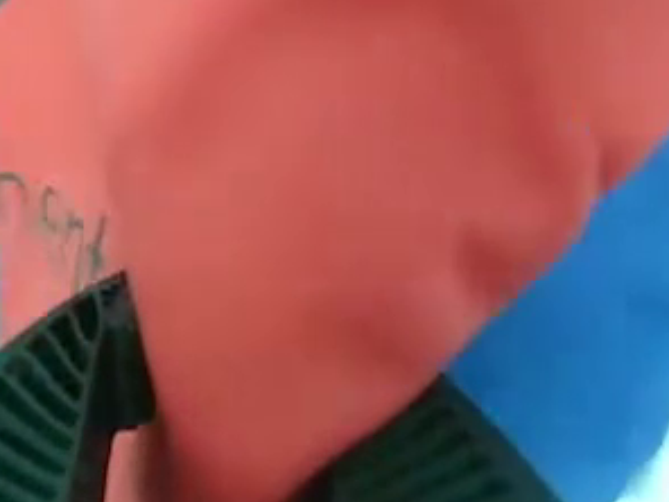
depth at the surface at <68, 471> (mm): 96
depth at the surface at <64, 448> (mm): 100
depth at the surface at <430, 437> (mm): 105
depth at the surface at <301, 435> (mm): 109
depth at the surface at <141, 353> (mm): 122
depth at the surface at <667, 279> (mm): 216
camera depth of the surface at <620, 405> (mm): 218
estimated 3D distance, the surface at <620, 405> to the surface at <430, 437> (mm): 125
